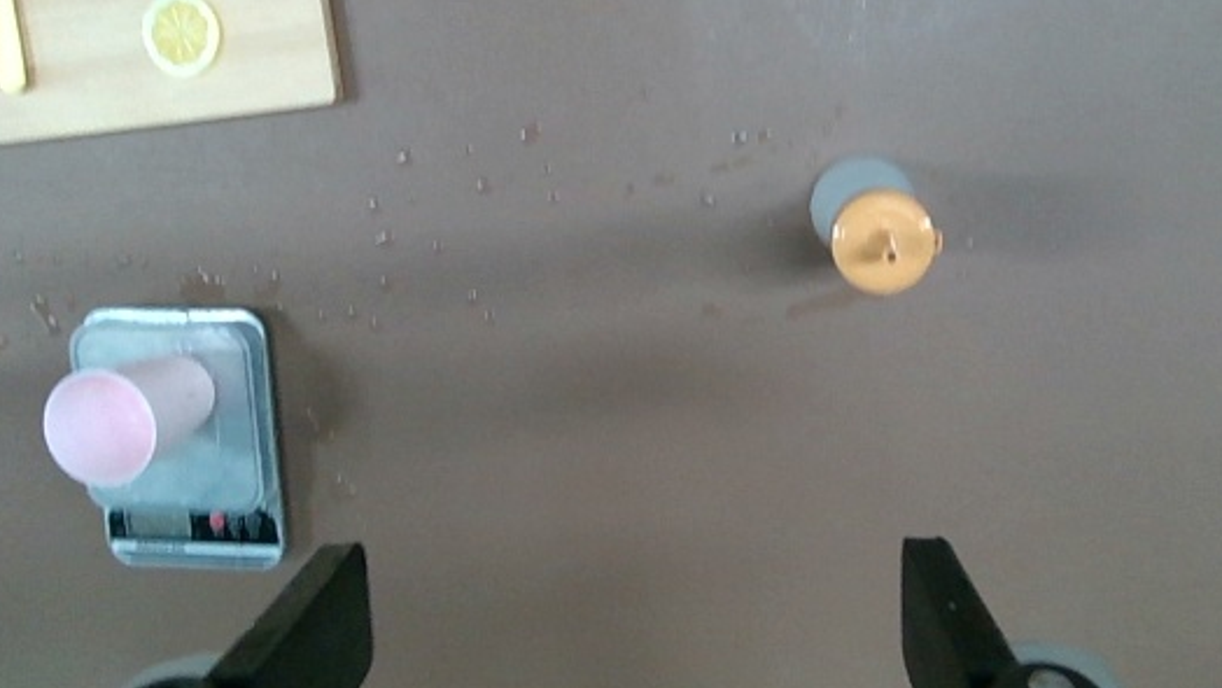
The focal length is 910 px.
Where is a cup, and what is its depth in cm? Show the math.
Pixel: (110, 418)
Edge pixels: (122, 368), (139, 471)
Span in the image = √((139 - 122)² + (471 - 368)²) = 104 px
Physical span ≈ 6.8 cm
Distance = focal length × physical span / span in the image = 910 × 6.8 / 104 = 59.5 cm
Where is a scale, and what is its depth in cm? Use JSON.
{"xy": [204, 509], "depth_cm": 67.8}
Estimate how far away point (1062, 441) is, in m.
0.632
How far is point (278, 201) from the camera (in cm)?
67.5
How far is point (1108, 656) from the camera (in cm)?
65.0
